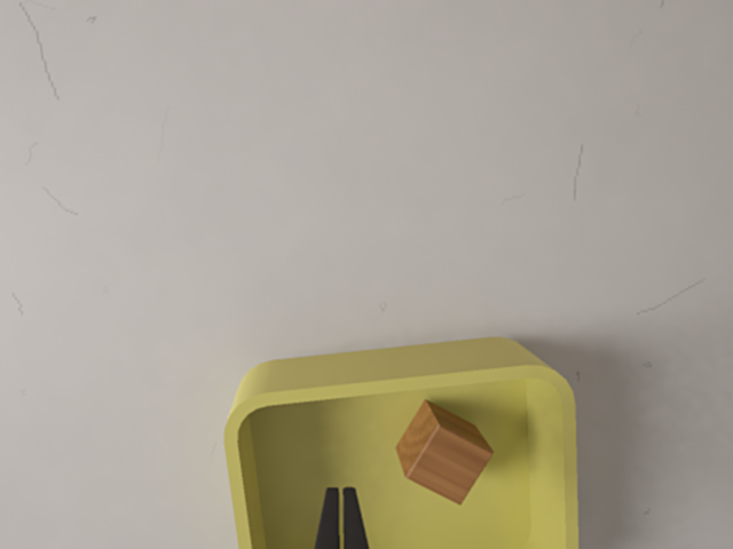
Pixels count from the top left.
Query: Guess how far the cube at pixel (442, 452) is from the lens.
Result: Around 186 mm
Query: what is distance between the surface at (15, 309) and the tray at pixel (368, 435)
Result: Around 139 mm
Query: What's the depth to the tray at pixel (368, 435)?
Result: Around 206 mm
